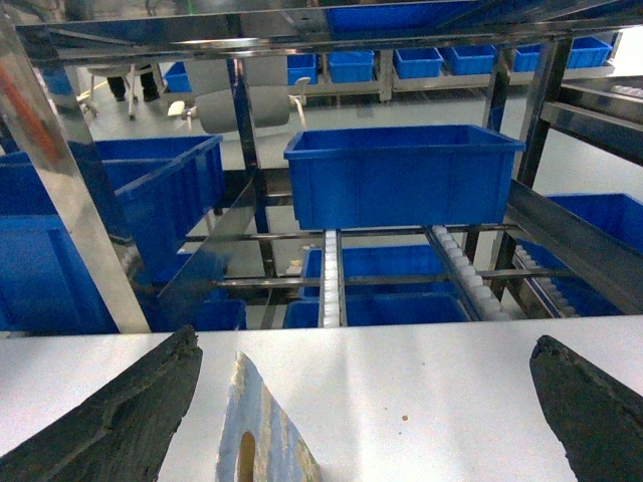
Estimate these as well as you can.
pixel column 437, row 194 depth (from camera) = 81.7 centimetres
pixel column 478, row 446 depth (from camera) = 33.1 centimetres
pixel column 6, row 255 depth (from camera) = 48.7 centimetres
